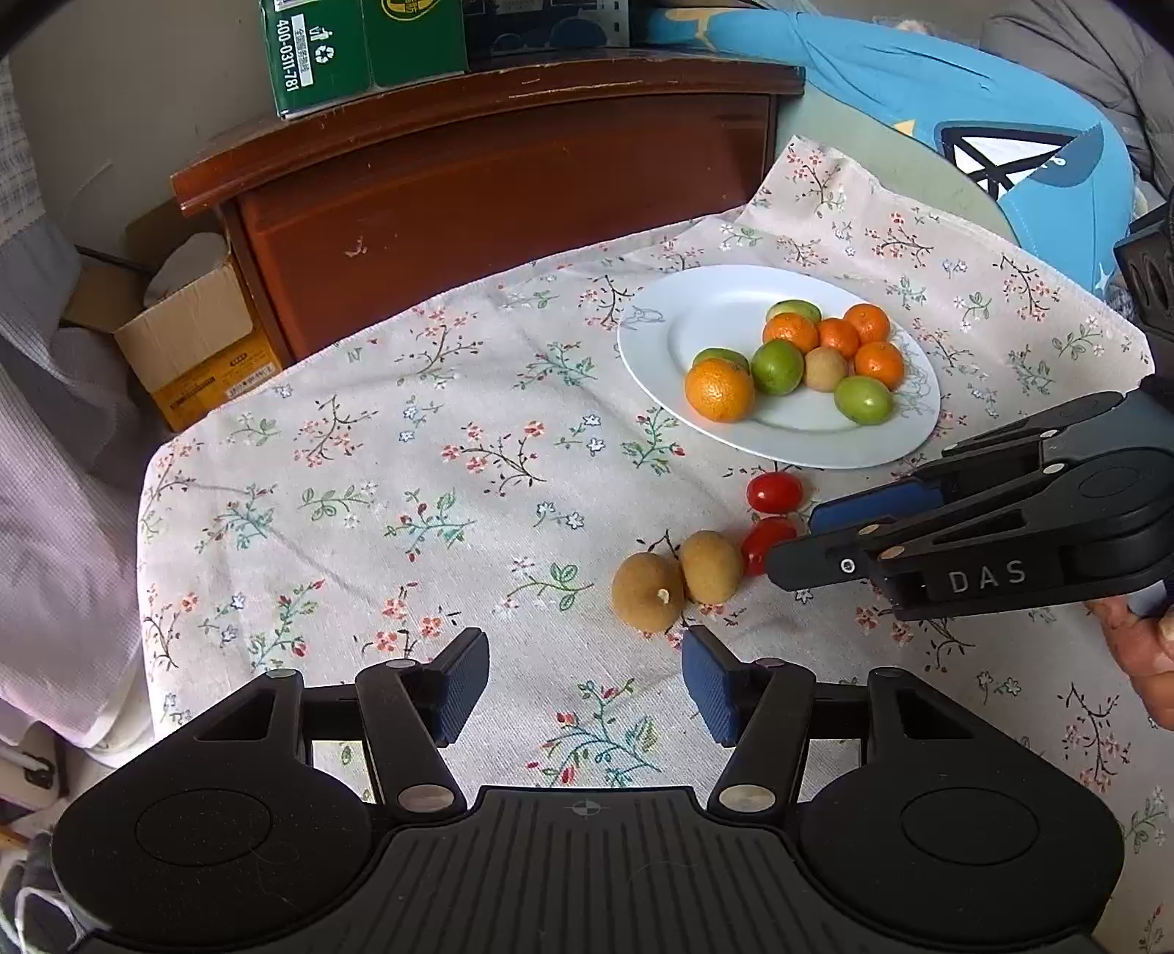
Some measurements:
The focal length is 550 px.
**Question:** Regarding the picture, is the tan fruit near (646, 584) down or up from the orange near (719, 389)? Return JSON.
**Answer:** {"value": "down"}

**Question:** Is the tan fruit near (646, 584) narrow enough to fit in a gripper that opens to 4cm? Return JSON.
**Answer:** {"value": true}

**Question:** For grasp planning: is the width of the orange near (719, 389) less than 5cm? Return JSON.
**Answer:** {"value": true}

